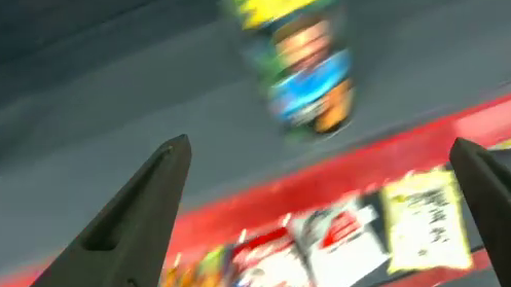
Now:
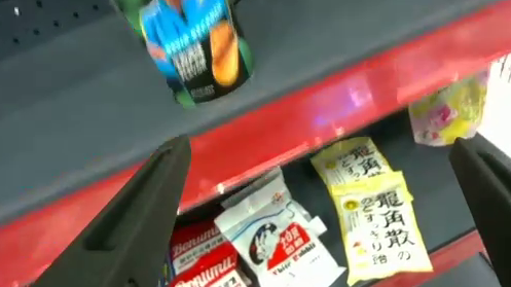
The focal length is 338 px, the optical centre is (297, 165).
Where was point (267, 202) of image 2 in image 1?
hidden
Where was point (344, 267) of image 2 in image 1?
[390, 255]
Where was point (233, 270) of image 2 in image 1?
[289, 246]
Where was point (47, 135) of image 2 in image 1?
hidden
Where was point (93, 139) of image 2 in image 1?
[213, 159]
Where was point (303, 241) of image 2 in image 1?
[353, 227]
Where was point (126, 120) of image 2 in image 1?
[239, 146]
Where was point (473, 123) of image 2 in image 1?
out of view
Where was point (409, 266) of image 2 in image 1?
[448, 261]
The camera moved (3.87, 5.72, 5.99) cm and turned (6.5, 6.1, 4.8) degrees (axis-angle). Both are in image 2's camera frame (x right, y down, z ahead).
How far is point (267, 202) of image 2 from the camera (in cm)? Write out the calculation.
In image 1: hidden, so can't triangulate
Estimated depth ≈ 62.0 cm
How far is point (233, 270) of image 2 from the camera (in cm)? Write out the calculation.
In image 1: (289, 246)
Lens distortion: small
With the camera's turn undone = (289, 246) rotated by (-6.5, -6.1, -4.8) degrees = (261, 291)
Parallax in x = 261 - 233 = 28 px
Pixels from centre = 261 - 297 = -36 px
Depth = (focal length · move right - pixels from centre · move ahead) / parallax = (338 · 3.87 - (-36) · 5.99) / 28 = (1308.06 - (-215.64)) / 28 = 1523.7 / 28 = 54.4 cm
